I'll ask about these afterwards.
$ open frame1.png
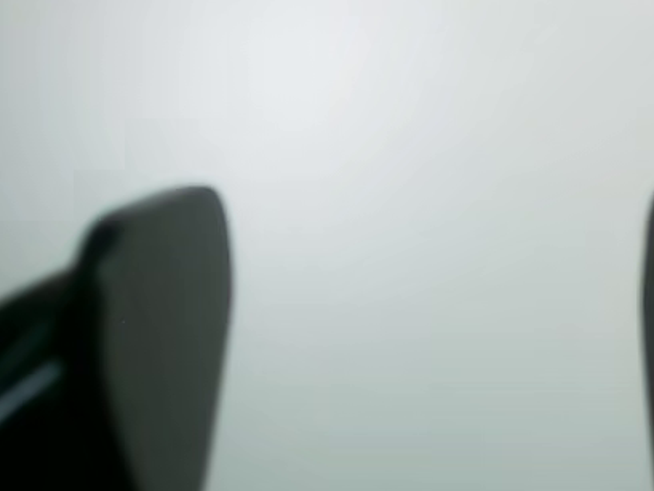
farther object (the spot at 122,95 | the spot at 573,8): the spot at 573,8
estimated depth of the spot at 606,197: 28.9cm
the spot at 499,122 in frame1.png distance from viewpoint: 28.7cm
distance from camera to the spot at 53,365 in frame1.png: 7.9cm
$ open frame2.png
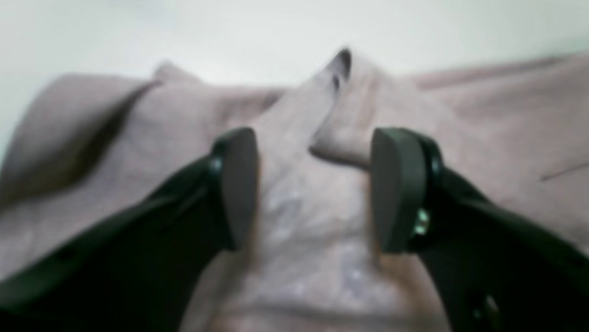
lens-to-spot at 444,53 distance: 20.7cm
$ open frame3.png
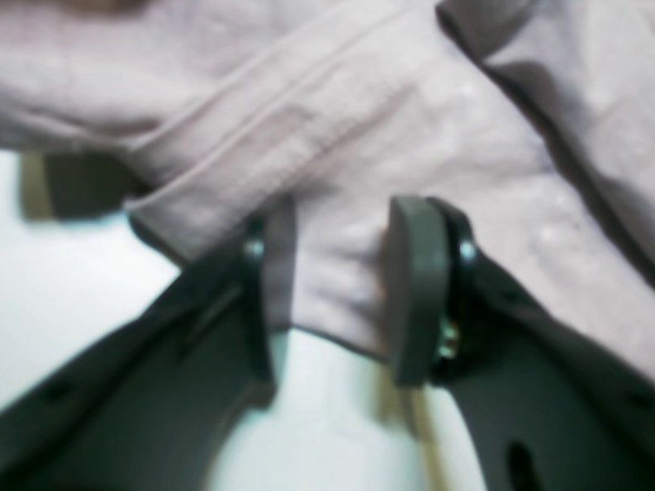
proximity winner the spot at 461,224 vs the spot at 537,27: the spot at 461,224
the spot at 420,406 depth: 12.9cm
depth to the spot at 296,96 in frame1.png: 27.4cm
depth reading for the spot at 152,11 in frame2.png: 18.1cm
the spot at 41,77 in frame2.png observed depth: 16.2cm
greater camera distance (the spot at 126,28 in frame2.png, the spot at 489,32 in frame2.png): the spot at 489,32 in frame2.png
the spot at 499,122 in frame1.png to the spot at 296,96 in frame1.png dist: 6.8cm
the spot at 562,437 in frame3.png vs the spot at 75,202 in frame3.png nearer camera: the spot at 562,437 in frame3.png
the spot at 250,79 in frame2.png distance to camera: 17.9cm
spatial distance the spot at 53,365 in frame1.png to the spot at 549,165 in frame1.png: 23.4cm
